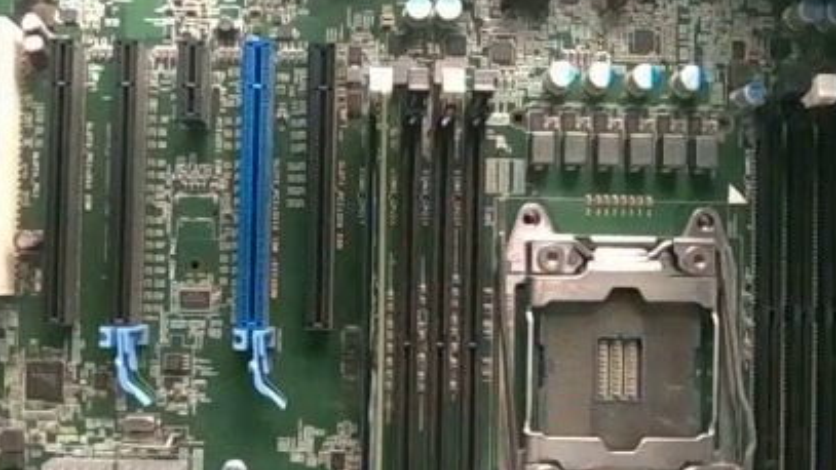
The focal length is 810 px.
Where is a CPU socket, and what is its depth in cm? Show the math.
Pixel: (613, 356)
Edge pixels: (502, 367), (722, 367)
Apparent size = 722 − 502 = 220 px
Actual size ≈ 7.1 cm
Depth = focal length × actual size ÷ apparent size = 810 × 7.1 ÷ 220 = 26.1 cm
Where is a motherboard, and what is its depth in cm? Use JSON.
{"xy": [454, 237], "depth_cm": 26.0}
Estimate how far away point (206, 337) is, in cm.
26.0
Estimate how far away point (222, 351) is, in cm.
26.0
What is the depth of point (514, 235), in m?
0.26
